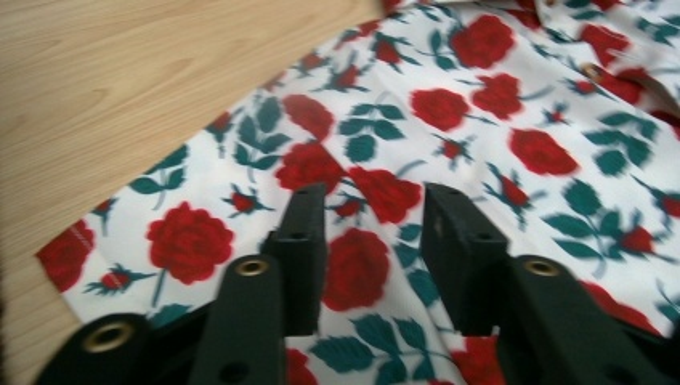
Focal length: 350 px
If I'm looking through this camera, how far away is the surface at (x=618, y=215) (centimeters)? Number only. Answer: 14.9
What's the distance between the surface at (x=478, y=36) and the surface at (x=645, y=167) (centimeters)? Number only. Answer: 10.7
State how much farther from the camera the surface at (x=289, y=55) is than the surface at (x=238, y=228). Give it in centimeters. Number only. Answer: 5.8
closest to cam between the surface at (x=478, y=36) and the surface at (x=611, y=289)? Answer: surface at (x=611, y=289)
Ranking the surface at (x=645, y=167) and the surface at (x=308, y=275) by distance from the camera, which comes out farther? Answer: surface at (x=645, y=167)
